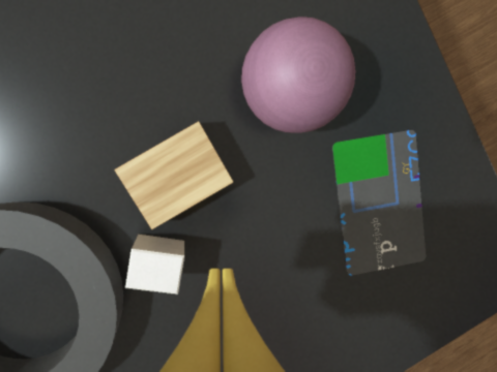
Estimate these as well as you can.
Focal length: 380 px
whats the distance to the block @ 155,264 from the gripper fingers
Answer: 8.2 cm
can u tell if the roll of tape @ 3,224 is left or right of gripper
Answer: left
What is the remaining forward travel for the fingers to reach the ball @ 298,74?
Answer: 8.1 cm
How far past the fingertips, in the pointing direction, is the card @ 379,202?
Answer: 10.7 cm
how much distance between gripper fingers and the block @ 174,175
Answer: 9.0 cm
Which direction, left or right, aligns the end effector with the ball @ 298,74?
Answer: right
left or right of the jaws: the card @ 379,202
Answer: right
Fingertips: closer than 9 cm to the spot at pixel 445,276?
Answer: nope
